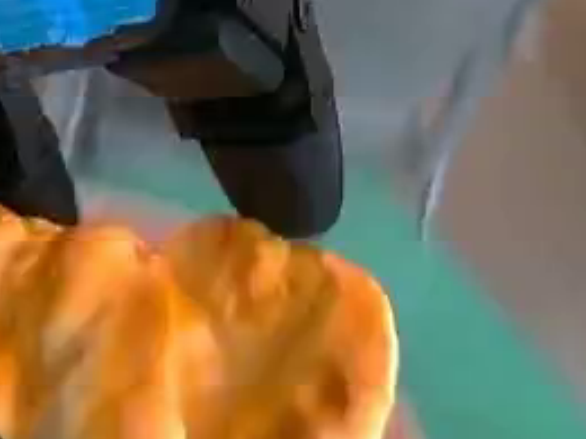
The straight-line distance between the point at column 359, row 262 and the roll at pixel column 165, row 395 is 36.8 centimeters.
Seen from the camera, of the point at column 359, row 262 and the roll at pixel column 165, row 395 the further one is the point at column 359, row 262.
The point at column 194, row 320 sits 11.8 centimeters from the camera.
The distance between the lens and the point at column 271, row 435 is 10.9 centimeters.
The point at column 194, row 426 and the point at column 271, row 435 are 1.0 centimeters apart.
